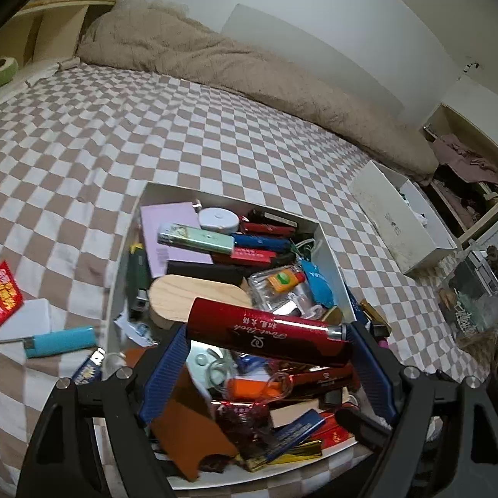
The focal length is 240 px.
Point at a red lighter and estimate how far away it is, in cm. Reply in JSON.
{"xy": [268, 335], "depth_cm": 10.6}
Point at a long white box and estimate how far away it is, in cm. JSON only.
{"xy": [394, 222], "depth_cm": 51.0}
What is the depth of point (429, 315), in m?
0.464
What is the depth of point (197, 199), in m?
0.279
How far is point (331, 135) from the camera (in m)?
0.898
